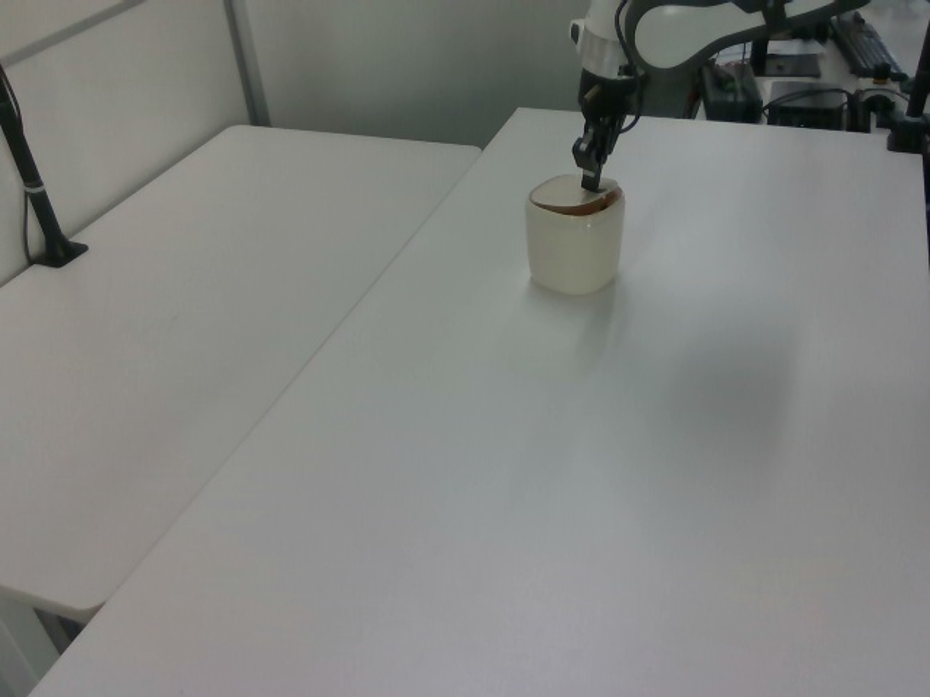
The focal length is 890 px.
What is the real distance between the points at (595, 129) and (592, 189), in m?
0.114
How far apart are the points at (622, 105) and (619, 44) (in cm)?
8.7
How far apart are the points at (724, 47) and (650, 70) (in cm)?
8.4
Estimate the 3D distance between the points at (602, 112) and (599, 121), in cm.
1.3
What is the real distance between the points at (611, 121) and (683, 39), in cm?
24.7
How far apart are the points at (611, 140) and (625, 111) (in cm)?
6.5
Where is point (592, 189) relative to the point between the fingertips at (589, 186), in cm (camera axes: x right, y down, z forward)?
0.3, 0.6, -0.9
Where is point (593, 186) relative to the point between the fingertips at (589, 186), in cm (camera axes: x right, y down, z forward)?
0.4, 0.2, -1.3
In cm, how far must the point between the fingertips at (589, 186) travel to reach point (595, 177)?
2.4
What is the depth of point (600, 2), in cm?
104.6
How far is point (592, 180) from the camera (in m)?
1.229
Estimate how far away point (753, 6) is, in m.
0.900
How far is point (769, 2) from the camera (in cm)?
89.2
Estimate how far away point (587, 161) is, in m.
1.174
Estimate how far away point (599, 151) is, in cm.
119.4
